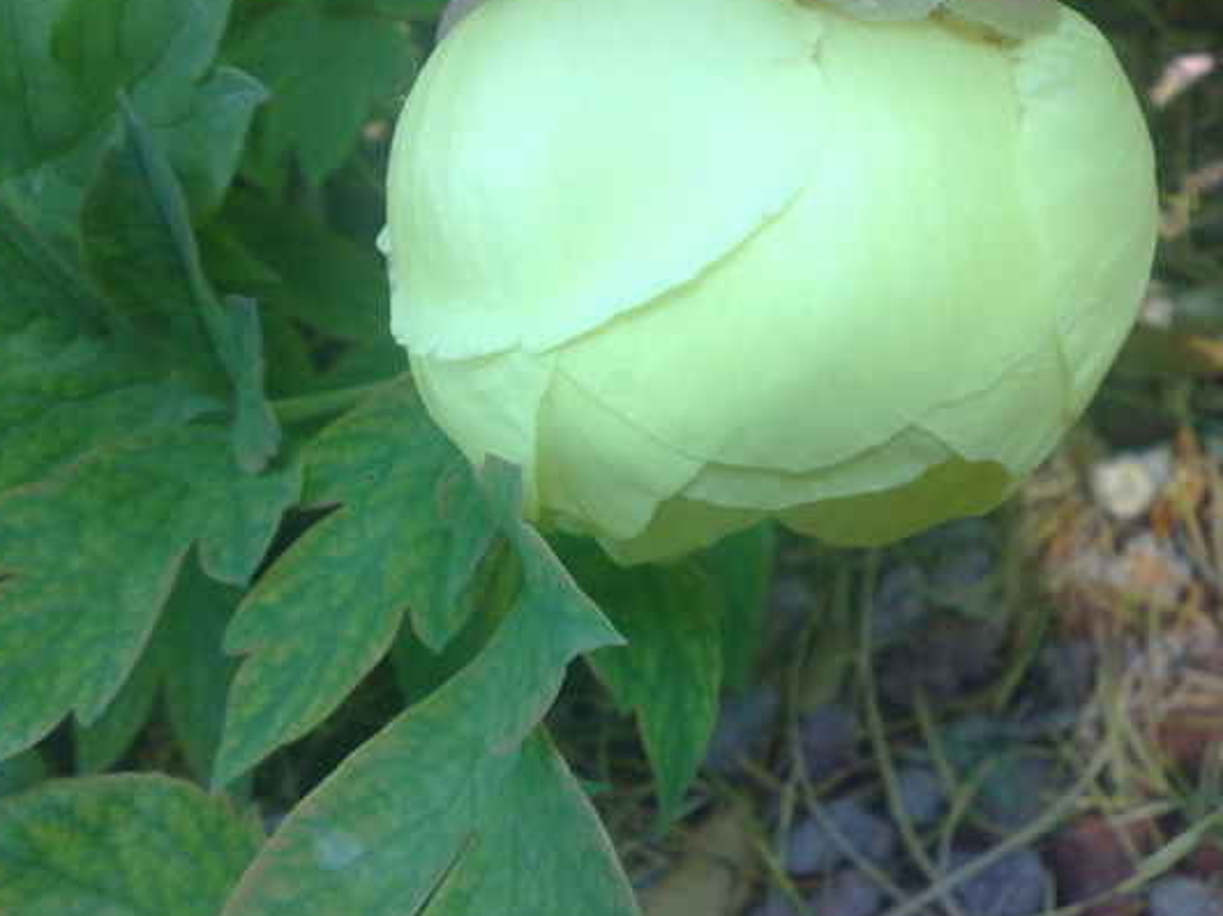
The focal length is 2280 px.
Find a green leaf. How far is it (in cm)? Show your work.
Pixel: (356, 571)
Endpoints: (218, 783), (434, 428)
Size in pixels = sqrt((434 - 218)^2 + (783 - 428)^2) = 416 px
Real size: about 5.9 cm
Depth = focal length * real size / size in pixels = 2280 * 5.9 / 416 = 32.3 cm
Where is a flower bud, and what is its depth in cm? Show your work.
Pixel: (758, 248)
Endpoints: (384, 241), (1145, 268)
Size in pixels = sqrt((1145 - 384)^2 + (268 - 241)^2) = 761 px
Real size: about 9.1 cm
Depth = focal length * real size / size in pixels = 2280 * 9.1 / 761 = 27.3 cm
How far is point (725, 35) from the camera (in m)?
0.270
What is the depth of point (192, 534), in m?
0.334
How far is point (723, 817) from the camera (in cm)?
45.0
